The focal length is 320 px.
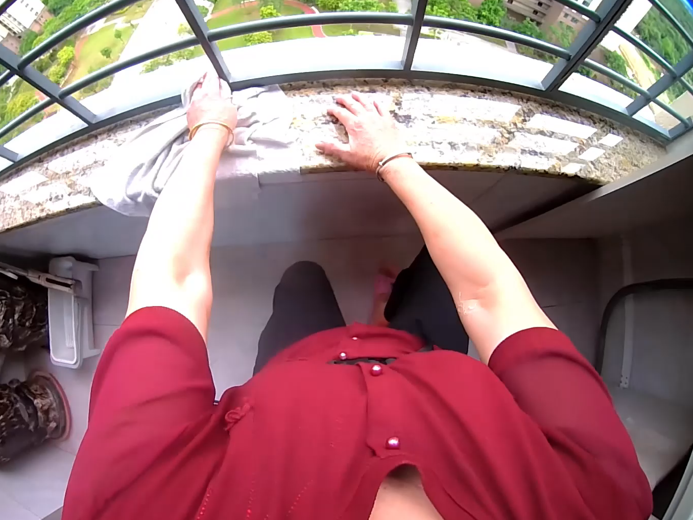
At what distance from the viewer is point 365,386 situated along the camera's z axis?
0.229m

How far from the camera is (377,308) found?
979 millimetres

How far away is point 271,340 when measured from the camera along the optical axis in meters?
0.613

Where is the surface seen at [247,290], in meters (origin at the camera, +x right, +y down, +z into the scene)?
(-0.336, 0.105, 1.042)

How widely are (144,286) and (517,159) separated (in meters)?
0.567

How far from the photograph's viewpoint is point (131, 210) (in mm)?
466

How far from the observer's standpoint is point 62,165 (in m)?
0.441

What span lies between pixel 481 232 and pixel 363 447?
0.260m

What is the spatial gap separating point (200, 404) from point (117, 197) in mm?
455

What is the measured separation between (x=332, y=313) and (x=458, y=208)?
15.60 inches

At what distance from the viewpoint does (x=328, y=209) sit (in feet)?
3.218

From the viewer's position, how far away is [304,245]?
3.394ft

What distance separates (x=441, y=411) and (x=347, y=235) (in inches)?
34.21

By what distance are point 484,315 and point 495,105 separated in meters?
0.410

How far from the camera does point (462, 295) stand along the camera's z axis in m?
0.329

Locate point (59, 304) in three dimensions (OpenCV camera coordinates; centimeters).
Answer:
(-112.6, 16.1, 85.6)

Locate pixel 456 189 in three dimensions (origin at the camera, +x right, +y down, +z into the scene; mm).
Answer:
(284, -180, 757)

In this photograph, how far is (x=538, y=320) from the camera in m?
0.261
